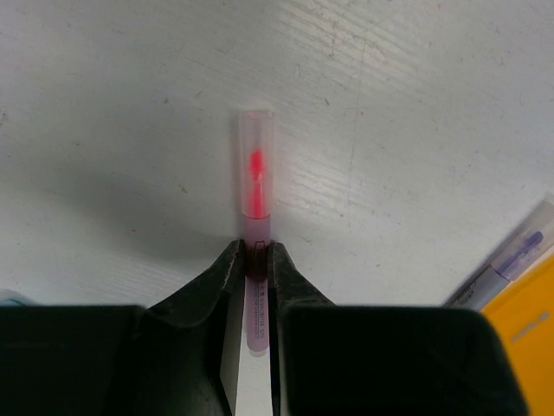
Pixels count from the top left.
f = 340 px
Determine whether the surface at (x=30, y=121) or the surface at (x=257, y=343) is closer to the camera. Answer: The surface at (x=30, y=121)
Depth estimate for the surface at (x=519, y=42), please. Answer: 121 millimeters
I'd like to know how much farther the surface at (x=255, y=362) is than the surface at (x=539, y=72) from where the camera is. Answer: 63 millimeters
Range to the surface at (x=307, y=64)? Answer: 119 millimeters
If I drew a straight line from the surface at (x=30, y=121) to the surface at (x=519, y=42), how long would it be? Answer: 177 millimeters
Compute the depth of the surface at (x=306, y=50) in camera coordinates. Answer: 117 millimeters
Give an estimate of the distance between the surface at (x=539, y=72) and the surface at (x=306, y=50). Answer: 89 millimeters
